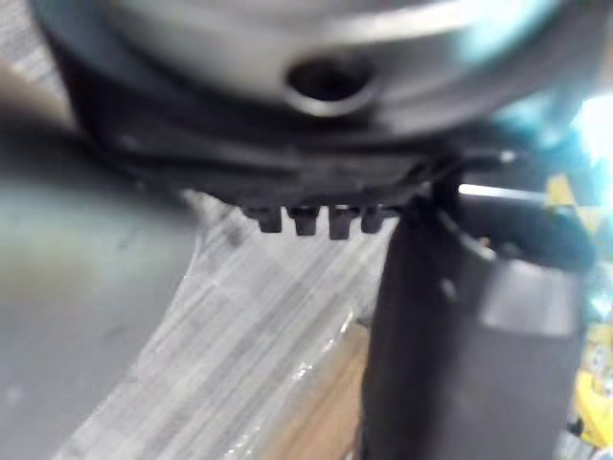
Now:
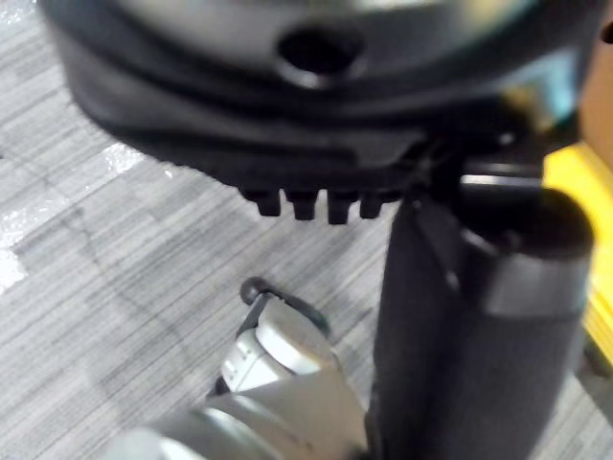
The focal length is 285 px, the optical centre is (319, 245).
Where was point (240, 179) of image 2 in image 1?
on the gripper
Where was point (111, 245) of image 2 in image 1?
out of view
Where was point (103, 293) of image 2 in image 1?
out of view
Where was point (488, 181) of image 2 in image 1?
moved
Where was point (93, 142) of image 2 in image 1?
out of view
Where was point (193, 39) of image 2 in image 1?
moved
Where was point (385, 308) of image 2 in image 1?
on the gripper
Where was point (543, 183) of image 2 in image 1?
moved
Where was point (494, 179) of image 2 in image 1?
moved
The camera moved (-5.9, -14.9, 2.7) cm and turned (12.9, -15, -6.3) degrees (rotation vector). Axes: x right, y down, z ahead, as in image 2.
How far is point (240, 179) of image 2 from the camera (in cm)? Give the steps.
Match in image 1: it moves with the camera, so can't triangulate
Estimated depth ≈ 6.2 cm
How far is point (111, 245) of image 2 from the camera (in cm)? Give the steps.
Match in image 1: out of view, so can't triangulate
Estimated depth ≈ 55.7 cm
